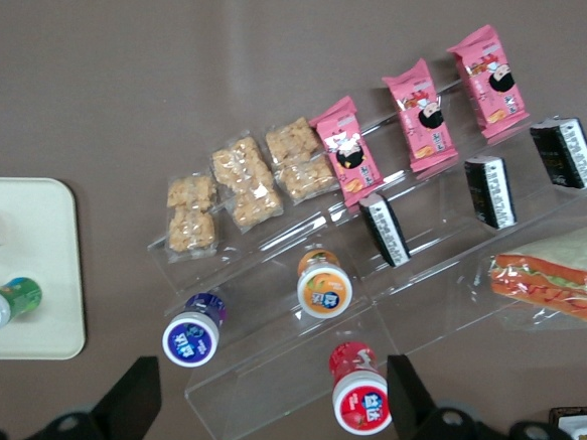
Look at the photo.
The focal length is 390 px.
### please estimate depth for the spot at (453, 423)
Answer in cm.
9.2 cm

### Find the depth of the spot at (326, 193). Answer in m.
0.535 m

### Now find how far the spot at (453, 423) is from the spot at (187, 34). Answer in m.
0.542 m

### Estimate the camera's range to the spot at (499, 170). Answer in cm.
39.4 cm

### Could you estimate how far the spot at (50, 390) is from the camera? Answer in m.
0.588 m

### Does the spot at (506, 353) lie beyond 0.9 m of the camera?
no

